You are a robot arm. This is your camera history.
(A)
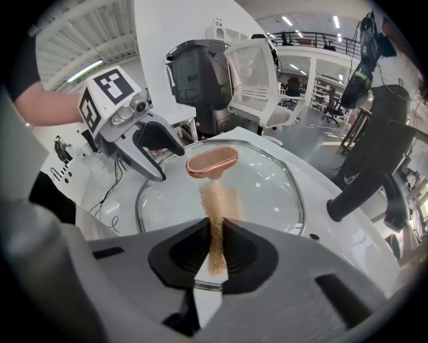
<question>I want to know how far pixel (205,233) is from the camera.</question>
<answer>About 8.8 cm.</answer>
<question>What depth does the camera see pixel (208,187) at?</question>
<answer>About 10.8 cm.</answer>
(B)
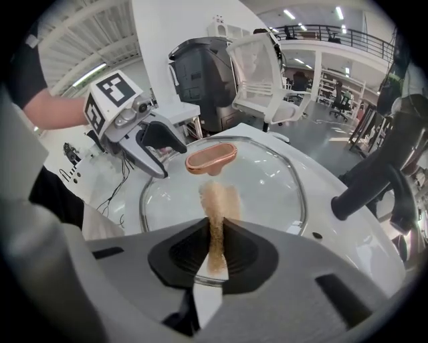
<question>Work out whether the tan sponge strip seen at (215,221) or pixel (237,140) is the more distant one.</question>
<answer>Pixel (237,140).</answer>
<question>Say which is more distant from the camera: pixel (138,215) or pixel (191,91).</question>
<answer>Pixel (191,91).</answer>
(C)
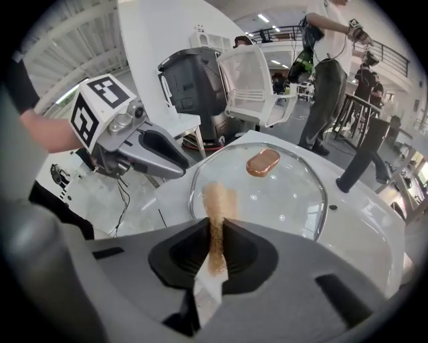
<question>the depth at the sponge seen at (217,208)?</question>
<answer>About 9.8 cm.</answer>
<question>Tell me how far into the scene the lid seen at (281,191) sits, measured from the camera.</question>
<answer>About 19.6 cm.</answer>
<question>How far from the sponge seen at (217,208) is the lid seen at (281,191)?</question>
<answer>About 17.2 cm.</answer>
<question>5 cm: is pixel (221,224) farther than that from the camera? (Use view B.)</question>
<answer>Yes.</answer>
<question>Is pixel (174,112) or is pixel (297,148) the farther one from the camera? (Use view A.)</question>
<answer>Pixel (297,148).</answer>
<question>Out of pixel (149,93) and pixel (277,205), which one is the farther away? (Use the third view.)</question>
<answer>Pixel (149,93).</answer>
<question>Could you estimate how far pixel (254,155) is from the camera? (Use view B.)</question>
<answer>About 22.9 cm.</answer>
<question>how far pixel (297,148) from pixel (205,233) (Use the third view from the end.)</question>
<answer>About 152.0 cm.</answer>
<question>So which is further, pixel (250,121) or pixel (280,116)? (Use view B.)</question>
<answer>Pixel (250,121).</answer>
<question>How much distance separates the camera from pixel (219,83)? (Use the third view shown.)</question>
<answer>About 83.7 cm.</answer>
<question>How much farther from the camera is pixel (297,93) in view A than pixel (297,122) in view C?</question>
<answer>123.1 cm.</answer>
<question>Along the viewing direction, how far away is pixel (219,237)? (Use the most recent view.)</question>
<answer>About 9.3 cm.</answer>
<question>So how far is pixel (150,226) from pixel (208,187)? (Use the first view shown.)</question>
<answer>About 13.3 cm.</answer>
